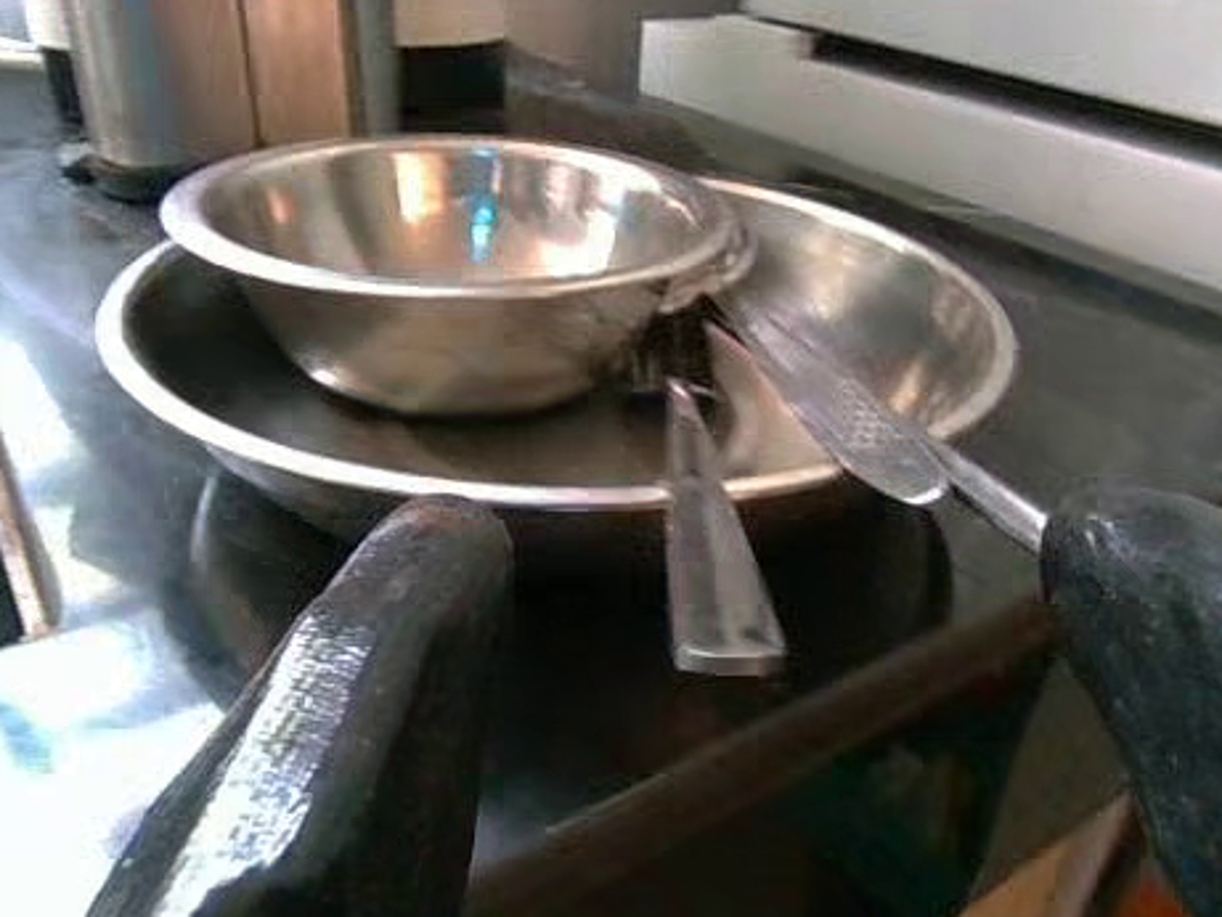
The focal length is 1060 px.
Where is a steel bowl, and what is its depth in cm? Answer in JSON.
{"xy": [446, 250], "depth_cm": 25.6}
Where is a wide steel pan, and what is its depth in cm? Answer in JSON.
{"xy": [886, 316], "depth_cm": 24.5}
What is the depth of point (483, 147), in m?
0.26
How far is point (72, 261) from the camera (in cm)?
29.8
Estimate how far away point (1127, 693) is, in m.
0.09
